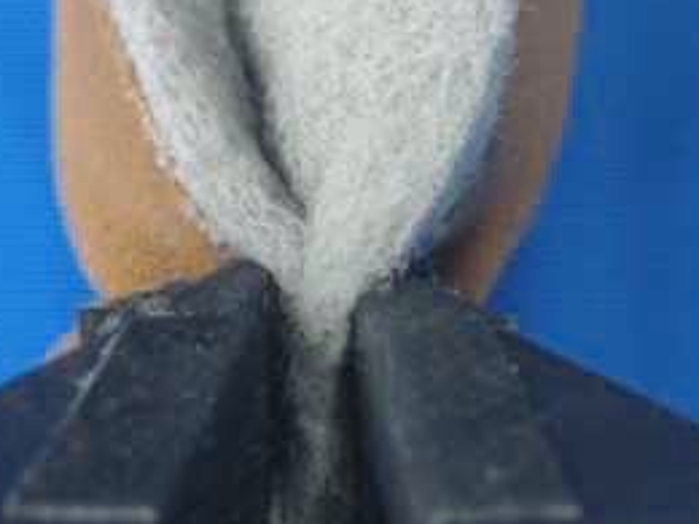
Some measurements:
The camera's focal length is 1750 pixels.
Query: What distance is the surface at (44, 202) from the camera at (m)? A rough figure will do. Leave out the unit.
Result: 0.19
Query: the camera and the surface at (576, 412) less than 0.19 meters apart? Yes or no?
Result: Yes
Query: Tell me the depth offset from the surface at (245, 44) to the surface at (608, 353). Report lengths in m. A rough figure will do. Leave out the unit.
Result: 0.03
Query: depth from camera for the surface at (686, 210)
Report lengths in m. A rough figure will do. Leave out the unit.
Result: 0.19
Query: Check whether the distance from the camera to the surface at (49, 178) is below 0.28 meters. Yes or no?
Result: Yes
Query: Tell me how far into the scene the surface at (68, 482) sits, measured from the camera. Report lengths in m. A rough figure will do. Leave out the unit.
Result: 0.09
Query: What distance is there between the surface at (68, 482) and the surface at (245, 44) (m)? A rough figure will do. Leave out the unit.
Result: 0.07
